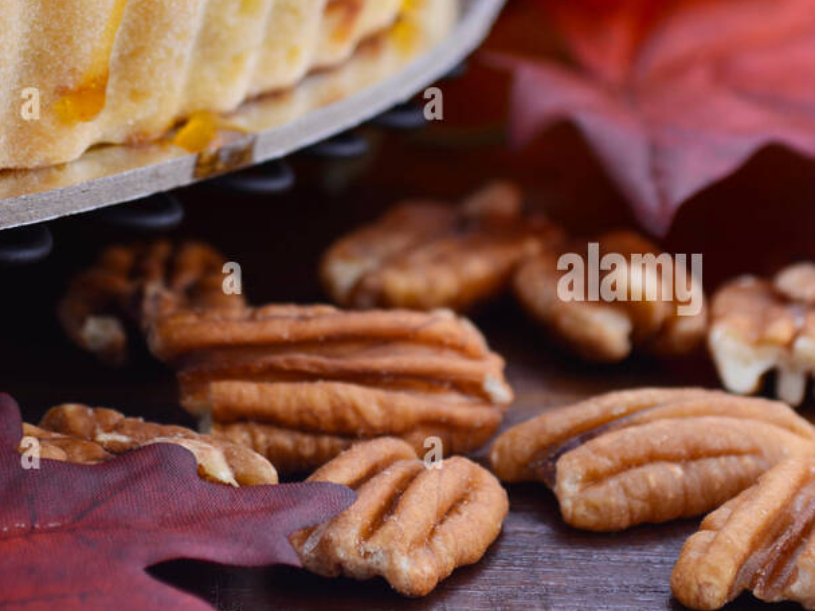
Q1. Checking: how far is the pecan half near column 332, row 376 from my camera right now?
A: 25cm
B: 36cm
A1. A

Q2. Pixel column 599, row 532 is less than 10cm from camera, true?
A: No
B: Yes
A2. A

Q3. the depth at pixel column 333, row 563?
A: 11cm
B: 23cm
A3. B

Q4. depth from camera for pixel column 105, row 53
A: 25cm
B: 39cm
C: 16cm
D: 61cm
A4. A

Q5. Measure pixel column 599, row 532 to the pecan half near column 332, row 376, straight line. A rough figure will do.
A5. 3cm

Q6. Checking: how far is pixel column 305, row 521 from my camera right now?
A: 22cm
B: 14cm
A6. A

